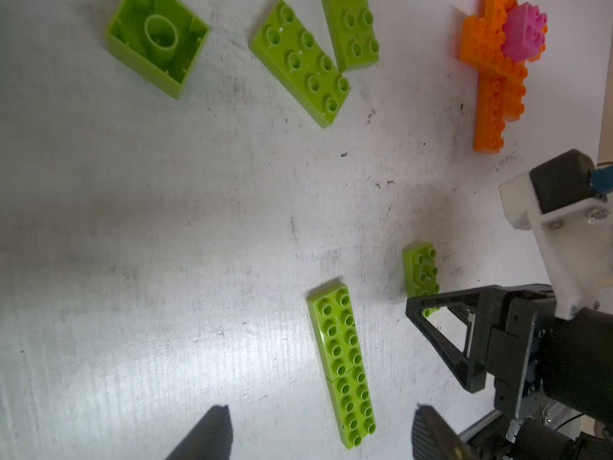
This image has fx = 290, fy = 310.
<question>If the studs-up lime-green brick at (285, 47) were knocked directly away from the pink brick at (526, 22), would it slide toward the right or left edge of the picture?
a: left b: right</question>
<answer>a</answer>
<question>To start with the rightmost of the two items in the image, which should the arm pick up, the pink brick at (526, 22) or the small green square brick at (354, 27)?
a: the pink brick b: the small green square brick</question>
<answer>a</answer>
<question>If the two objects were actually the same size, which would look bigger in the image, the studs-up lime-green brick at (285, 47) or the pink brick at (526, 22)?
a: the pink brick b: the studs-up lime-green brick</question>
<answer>b</answer>
